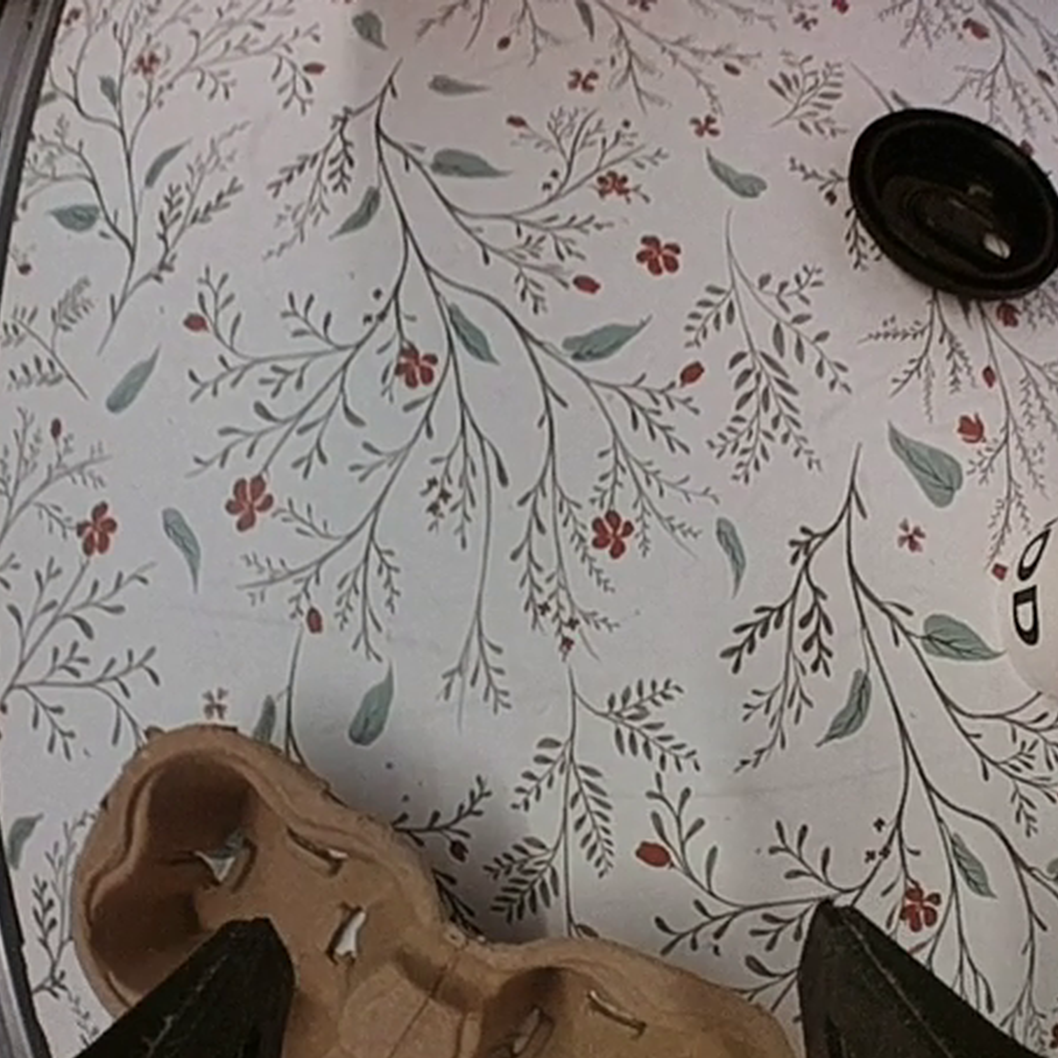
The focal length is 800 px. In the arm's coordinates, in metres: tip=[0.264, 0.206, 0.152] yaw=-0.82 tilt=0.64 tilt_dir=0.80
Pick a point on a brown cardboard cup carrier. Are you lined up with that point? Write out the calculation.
Brown cardboard cup carrier: pixel (422, 1019)
Going straight down, the gripper lands at: (554, 817)
Error right in the picture ≈ -0.035 m
Error up in the picture ≈ -0.051 m
Picture right, in the arm's axes = (cos(yaw), sin(yaw)) = (cos(-0.82), sin(-0.82)) = (0.682, -0.731)
Picture up, in the arm's axes = (-sin(yaw), cos(yaw)) = (0.731, 0.682)
Move = error right × picture right + error up × picture up = -0.035 × (0.682, -0.731) + (-0.051) × (0.731, 0.682) = (-0.061, -0.009) m
Goal = tip + move = (0.264, 0.206) + (-0.061, -0.009) = (0.203, 0.197) m
Length of the move = √((-0.061)² + (-0.009)²) = 0.062 m
Lined up (within 0.02 m)? 0.062 ≥ 0.02, so no
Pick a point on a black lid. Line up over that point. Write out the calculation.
Black lid: pixel (956, 203)
Going straight down, the gripper lands at: (554, 817)
Error right in the picture ≈ 0.169 m
Error up in the picture ≈ 0.219 m
Picture right, in the arm's axes = (cos(yaw), sin(yaw)) = (cos(-0.82), sin(-0.82)) = (0.682, -0.731)
Picture up, in the arm's axes = (-sin(yaw), cos(yaw)) = (0.731, 0.682)
Move = error right × picture right + error up × picture up = 0.169 × (0.682, -0.731) + 0.219 × (0.731, 0.682) = (0.275, 0.026) m
Goal = tip + move = (0.264, 0.206) + (0.275, 0.026) = (0.539, 0.232) m
Length of the move = √(0.275² + 0.026²) = 0.276 m
Lined up before moving (within 0.02 m)? 0.276 ≥ 0.02, so no
